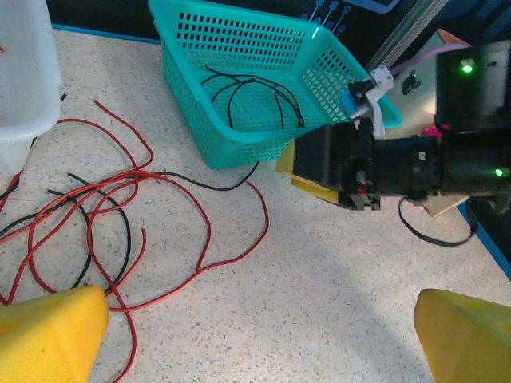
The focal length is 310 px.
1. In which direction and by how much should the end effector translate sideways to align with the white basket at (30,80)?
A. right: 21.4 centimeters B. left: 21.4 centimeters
B
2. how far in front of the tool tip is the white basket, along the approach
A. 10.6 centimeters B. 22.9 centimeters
B
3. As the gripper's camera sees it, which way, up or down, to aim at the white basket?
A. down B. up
B
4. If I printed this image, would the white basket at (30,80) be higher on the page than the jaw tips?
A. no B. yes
B
